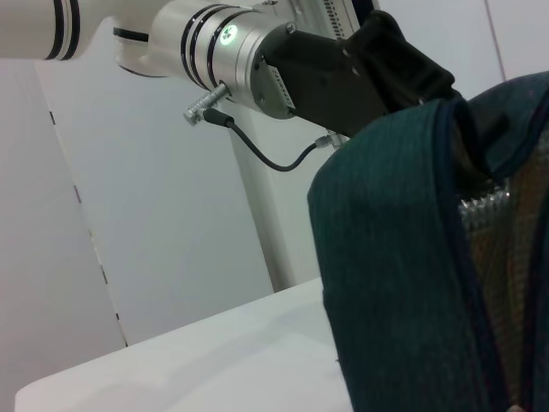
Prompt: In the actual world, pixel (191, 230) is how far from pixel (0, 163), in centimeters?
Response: ~41.2 cm

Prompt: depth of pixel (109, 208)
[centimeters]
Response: Maybe 132.0 cm.

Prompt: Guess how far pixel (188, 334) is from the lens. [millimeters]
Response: I'd estimate 671 mm.

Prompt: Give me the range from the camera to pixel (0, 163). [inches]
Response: Roughly 50.1 in.

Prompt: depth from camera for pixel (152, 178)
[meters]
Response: Maybe 1.333 m.

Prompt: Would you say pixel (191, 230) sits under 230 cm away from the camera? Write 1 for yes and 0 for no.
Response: 1

